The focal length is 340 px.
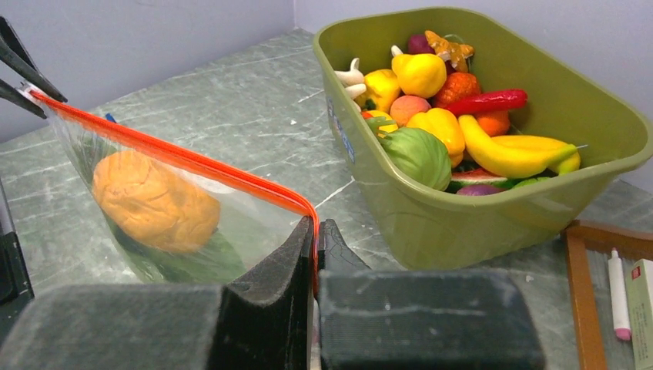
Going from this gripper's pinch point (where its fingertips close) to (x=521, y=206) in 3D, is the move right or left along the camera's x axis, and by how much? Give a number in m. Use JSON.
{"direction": "right", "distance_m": 0.172}

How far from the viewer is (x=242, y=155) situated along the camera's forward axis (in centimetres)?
55.7

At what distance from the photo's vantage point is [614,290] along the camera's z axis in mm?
354

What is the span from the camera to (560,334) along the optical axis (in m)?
0.35

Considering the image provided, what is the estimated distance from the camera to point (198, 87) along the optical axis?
707mm

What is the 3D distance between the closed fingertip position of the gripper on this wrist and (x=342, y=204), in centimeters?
33.1

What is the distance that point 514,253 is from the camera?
41.8 centimetres

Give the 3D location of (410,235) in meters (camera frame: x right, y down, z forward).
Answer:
(0.079, 0.053, 0.339)

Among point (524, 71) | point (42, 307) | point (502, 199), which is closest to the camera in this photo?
point (42, 307)

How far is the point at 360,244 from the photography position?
432 millimetres

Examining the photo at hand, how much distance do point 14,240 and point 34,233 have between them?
2.2 cm

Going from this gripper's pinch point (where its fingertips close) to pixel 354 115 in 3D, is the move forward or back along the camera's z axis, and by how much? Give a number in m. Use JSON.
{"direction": "forward", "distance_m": 0.197}

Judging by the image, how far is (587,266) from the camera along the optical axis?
37.8 cm

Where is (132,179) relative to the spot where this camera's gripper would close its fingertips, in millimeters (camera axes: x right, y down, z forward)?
(-115, -21, 51)

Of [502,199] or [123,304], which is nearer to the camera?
[123,304]

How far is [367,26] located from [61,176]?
1.787 ft

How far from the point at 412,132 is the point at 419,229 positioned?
0.393 feet

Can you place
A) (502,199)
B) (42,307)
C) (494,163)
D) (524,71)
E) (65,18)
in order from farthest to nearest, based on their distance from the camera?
(65,18) → (524,71) → (494,163) → (502,199) → (42,307)

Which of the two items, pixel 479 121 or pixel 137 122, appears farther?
pixel 137 122

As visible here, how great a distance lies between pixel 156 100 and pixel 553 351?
0.76 meters

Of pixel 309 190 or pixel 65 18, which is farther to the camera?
pixel 65 18

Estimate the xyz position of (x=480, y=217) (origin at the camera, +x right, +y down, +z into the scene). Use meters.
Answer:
(0.127, 0.029, 0.286)

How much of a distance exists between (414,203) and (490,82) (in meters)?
0.33

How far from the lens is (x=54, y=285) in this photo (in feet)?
1.33

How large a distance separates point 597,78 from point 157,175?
1.812 feet

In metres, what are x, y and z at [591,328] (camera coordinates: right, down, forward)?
(0.260, 0.145, 0.331)

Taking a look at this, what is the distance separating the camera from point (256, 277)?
0.08 metres
